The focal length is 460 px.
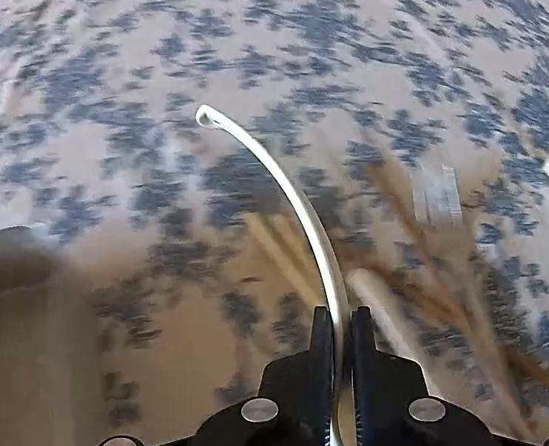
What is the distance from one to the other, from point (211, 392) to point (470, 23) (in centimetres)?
38.8

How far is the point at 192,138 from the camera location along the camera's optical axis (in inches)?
12.06

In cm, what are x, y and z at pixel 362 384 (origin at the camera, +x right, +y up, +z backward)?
(1.7, -3.3, -8.9)

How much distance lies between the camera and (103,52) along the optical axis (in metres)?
0.382

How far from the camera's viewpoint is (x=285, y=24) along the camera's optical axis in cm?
38.4

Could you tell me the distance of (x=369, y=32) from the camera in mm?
369

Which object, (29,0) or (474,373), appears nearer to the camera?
(474,373)

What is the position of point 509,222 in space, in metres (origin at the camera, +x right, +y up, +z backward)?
(0.142, 0.000, -0.250)

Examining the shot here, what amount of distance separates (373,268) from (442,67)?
198 millimetres

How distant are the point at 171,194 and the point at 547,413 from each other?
249 mm

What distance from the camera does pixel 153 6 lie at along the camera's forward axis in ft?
1.397

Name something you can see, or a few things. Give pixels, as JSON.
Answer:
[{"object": "thin white spoon", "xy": [303, 215]}]

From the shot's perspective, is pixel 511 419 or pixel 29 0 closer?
pixel 511 419

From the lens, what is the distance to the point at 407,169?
0.278 metres

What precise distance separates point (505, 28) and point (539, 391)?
346 millimetres

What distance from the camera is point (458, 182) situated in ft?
0.884

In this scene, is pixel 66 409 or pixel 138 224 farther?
pixel 138 224

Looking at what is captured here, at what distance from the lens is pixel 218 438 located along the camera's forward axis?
0.242 ft
